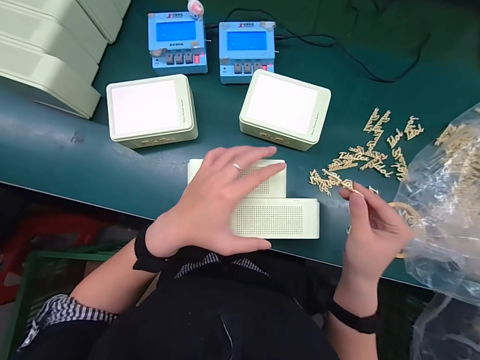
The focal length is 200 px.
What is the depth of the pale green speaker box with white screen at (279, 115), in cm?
37.1
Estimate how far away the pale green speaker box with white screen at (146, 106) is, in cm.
36.8
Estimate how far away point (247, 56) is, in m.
0.362
